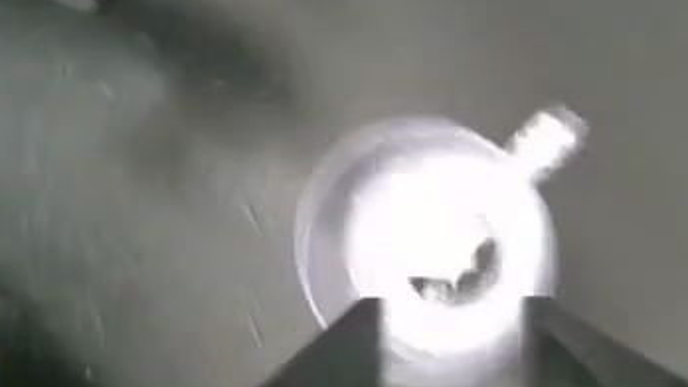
sensor-to-pixel column 242, row 340 distance: 264 mm
pixel column 631, row 326 distance from lens: 222 mm
3D dist pixel column 483, row 40 to pixel column 167, row 18: 137 mm
pixel column 167, row 18 distance from lens: 287 mm
